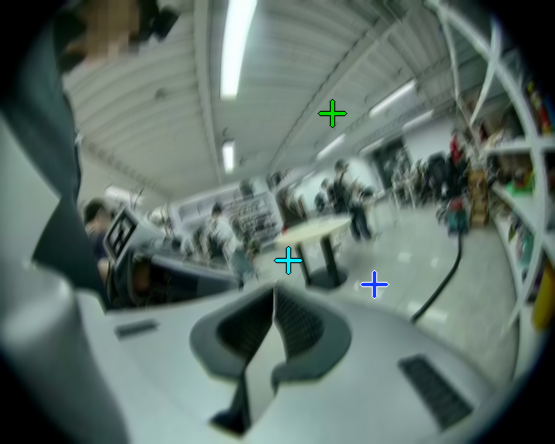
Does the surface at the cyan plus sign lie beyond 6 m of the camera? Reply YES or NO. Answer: NO
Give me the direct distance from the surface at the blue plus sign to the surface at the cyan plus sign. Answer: about 1.95 m
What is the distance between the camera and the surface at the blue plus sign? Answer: about 1.17 m
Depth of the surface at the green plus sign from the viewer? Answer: about 2.49 m
